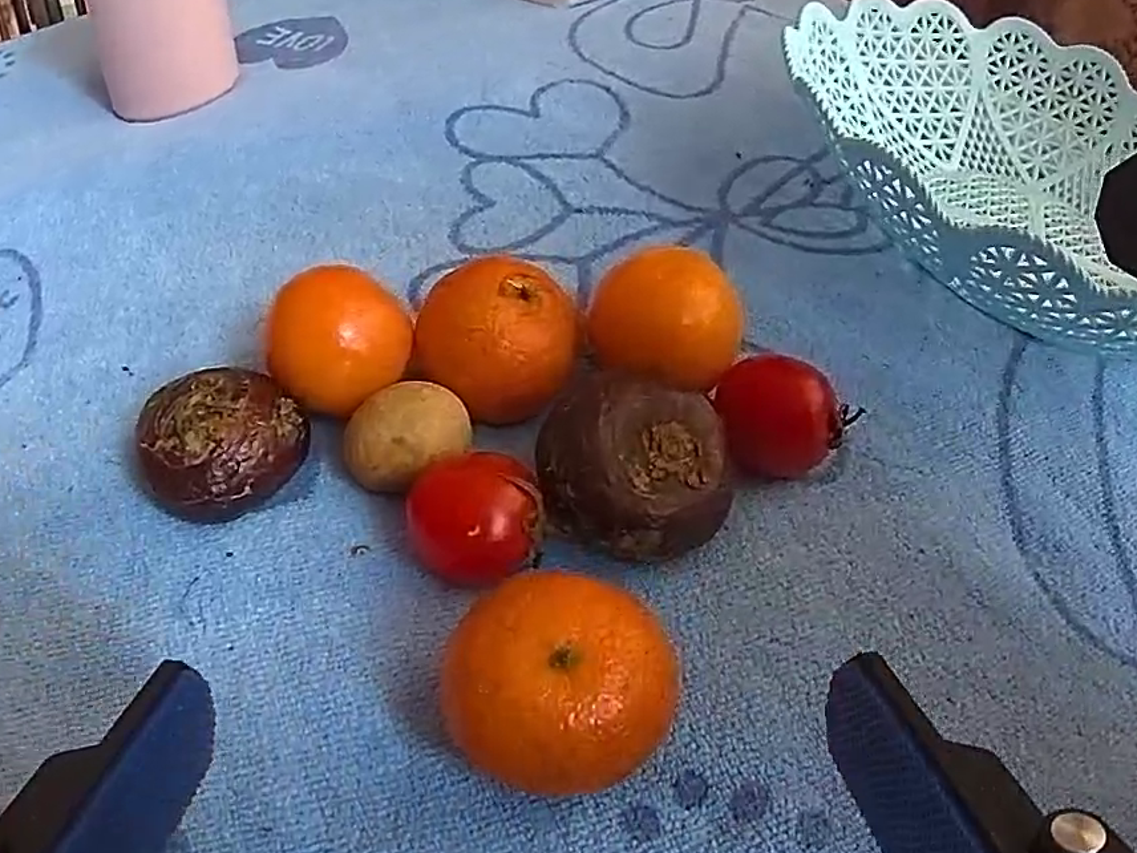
Quick check: width of the orange? In inches, please. Digits only.
1.5
What's the camera's distance to the orange? In inches, please. Digits only.
4.8
